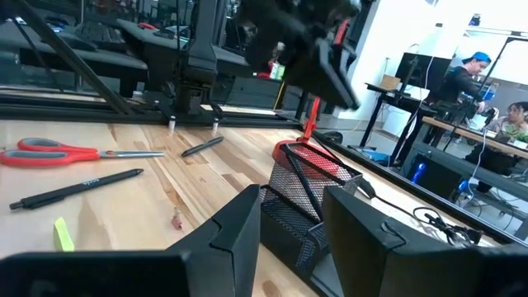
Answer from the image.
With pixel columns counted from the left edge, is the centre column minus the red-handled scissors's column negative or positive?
Positive.
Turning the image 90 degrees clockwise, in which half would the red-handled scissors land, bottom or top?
Top.
